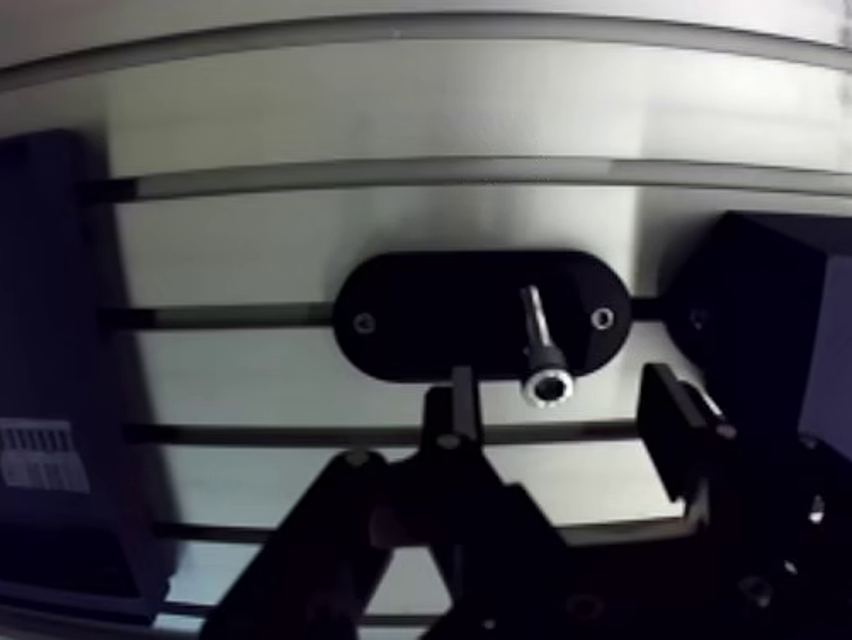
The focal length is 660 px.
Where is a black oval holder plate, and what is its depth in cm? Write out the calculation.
Pixel: (429, 319)
Edges: (334, 318), (629, 314)
Size in the image = sqrt((629 - 334)^2 + (318 - 314)^2) = 295 px
Actual size ≈ 10.3 cm
Distance = focal length * actual size / size in the image = 660 * 10.3 / 295 = 23.0 cm
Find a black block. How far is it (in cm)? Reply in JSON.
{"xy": [825, 305], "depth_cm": 15.9}
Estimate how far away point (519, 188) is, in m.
0.219
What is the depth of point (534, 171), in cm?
22.3
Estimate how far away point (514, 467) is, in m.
0.254
